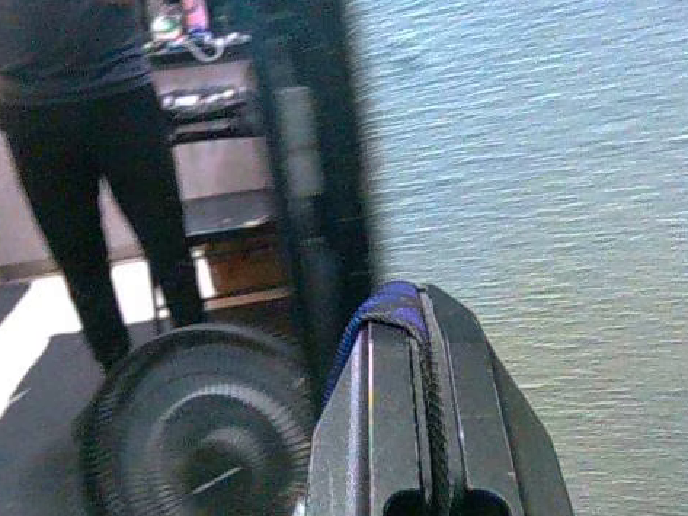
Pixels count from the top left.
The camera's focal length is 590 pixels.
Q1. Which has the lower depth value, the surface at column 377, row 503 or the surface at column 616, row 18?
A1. The surface at column 377, row 503

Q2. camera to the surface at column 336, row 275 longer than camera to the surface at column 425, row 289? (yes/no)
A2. Yes

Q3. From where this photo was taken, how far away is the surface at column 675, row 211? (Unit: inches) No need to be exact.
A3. Around 11 inches

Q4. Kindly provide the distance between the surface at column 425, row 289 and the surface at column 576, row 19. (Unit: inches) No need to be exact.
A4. Around 7 inches

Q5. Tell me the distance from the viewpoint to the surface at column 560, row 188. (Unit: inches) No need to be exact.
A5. Around 10 inches

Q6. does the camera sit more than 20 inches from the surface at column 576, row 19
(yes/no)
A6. No

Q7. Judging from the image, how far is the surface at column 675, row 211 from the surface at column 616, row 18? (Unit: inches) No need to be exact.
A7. Around 4 inches

